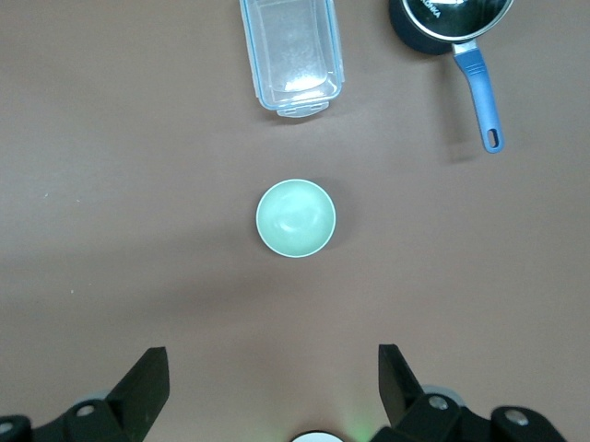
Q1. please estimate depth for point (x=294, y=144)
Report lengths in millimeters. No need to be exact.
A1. 644

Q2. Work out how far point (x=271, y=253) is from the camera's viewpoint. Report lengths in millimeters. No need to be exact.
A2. 665

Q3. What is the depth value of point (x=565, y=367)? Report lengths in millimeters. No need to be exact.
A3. 678

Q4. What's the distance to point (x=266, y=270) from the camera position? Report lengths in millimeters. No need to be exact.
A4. 670

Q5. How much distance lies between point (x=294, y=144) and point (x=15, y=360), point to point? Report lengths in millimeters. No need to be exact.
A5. 700

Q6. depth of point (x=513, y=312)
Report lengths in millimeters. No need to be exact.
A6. 667

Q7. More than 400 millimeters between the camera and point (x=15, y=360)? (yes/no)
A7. yes

